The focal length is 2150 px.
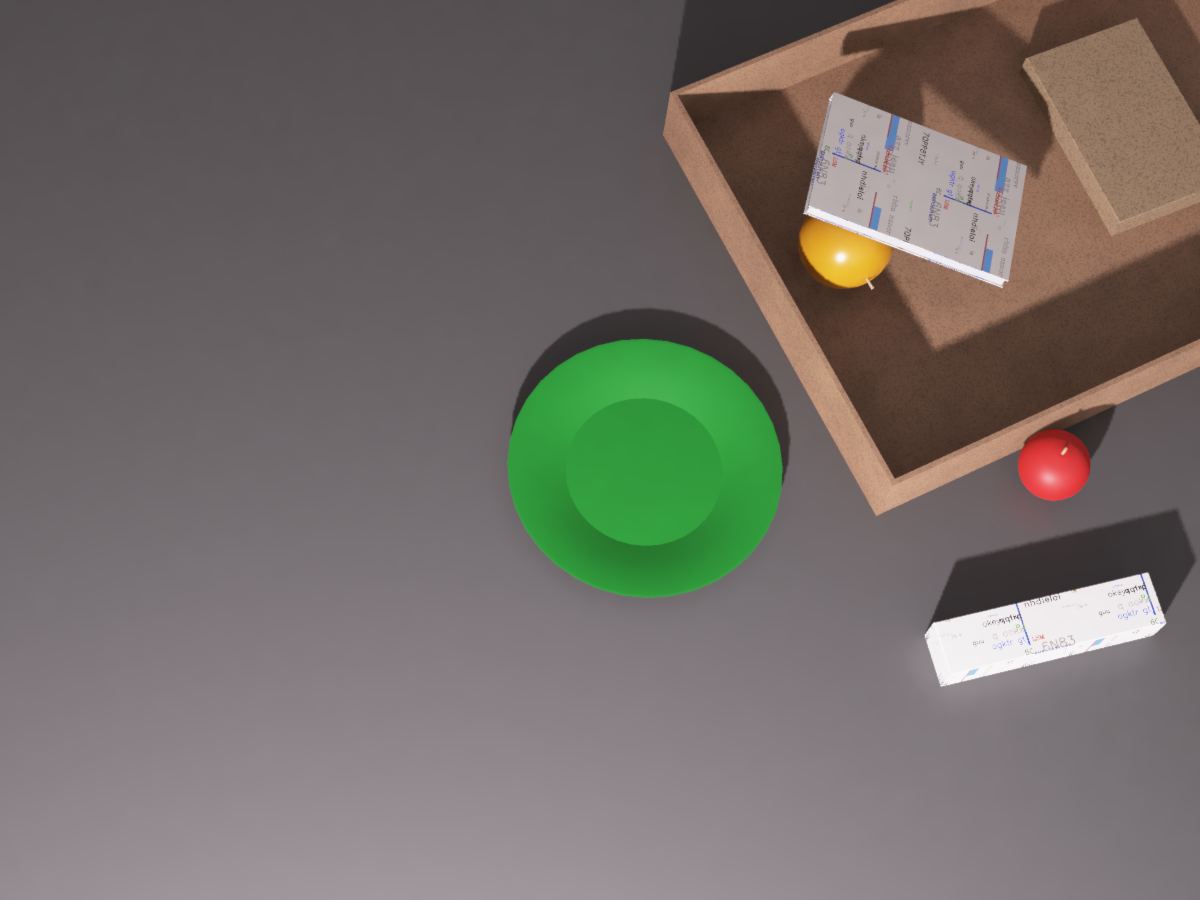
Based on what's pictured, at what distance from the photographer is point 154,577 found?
1.758 m

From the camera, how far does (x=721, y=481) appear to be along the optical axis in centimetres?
181.2

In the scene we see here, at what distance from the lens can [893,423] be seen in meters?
1.841

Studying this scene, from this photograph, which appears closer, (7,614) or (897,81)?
(7,614)

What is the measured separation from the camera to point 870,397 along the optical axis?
184.8 cm

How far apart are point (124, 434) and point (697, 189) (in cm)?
54.1

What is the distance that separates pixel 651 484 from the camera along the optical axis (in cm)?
180.7

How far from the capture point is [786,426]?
1.837m

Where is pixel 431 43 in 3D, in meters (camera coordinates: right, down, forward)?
(-0.153, -0.369, 1.950)

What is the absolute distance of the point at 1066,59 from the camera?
1948 mm

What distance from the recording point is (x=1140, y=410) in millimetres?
1862

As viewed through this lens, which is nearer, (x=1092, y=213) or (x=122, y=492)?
(x=122, y=492)

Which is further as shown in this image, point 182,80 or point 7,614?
point 182,80

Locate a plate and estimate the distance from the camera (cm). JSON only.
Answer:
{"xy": [645, 468], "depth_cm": 181.2}

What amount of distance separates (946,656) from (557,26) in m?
0.680

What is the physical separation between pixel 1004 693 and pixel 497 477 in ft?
1.498

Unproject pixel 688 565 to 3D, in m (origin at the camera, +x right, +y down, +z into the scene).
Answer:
(0.073, 0.095, 1.775)

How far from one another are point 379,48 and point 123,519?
49.4 centimetres
